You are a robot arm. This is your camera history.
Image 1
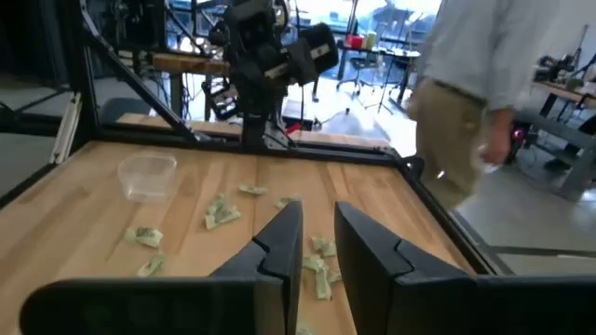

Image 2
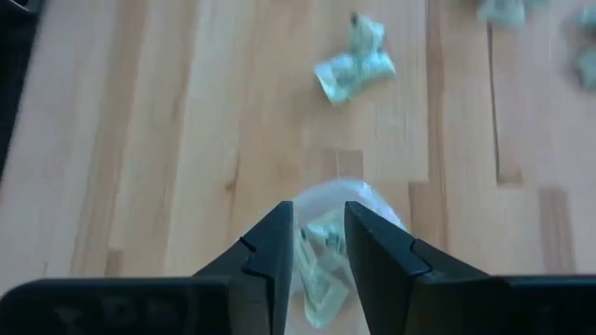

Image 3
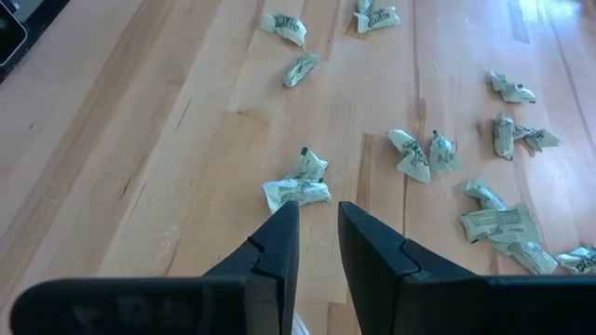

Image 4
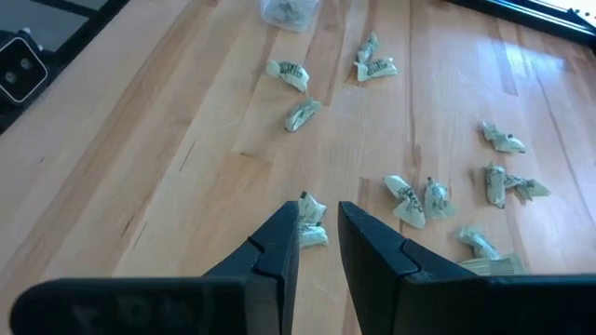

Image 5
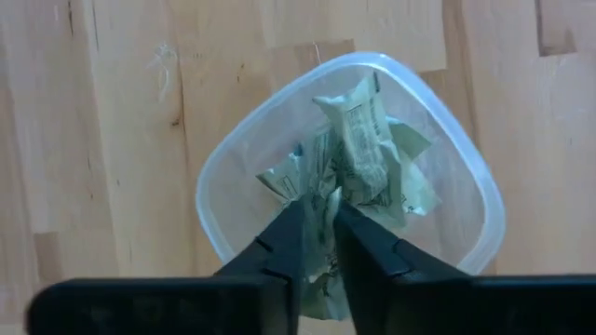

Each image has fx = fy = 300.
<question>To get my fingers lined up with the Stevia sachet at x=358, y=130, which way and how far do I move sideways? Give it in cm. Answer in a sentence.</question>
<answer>The side-to-side move that centers the gripper on the Stevia sachet at x=358, y=130 is 1.0 centimetres to the right.</answer>
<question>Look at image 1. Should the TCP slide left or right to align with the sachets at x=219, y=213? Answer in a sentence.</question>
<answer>To reach the sachets at x=219, y=213, the hand has to go left.</answer>
